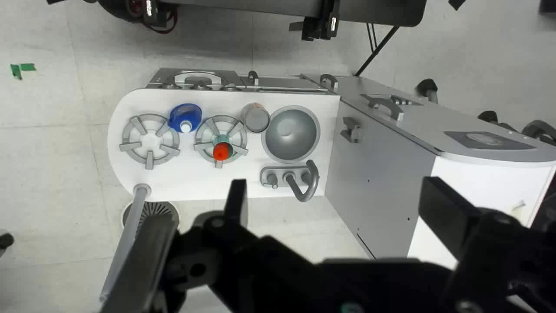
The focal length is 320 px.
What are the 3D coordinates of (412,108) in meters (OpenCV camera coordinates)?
(0.328, -0.119, 0.778)

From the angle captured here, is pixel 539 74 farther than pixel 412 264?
Yes

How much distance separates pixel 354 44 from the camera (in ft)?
4.10

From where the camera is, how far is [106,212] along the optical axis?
1297 millimetres

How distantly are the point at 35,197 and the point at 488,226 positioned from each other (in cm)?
148.8

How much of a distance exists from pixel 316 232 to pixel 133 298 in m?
1.51

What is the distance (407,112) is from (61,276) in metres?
1.50

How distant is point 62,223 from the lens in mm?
1274

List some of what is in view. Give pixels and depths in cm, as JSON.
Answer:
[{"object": "white bench", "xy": [186, 178], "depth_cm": 83.4}]

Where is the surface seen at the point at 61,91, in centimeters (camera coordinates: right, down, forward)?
(-74.2, -22.6, 109.7)

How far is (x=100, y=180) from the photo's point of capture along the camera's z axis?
4.072 feet

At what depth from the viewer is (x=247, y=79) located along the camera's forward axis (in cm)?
95.4

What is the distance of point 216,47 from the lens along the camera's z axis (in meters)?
1.15

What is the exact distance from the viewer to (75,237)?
1310mm

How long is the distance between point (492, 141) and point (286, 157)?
0.47 metres

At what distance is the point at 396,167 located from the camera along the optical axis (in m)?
0.61

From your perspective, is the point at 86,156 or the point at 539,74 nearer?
the point at 86,156

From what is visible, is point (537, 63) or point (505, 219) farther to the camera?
point (537, 63)
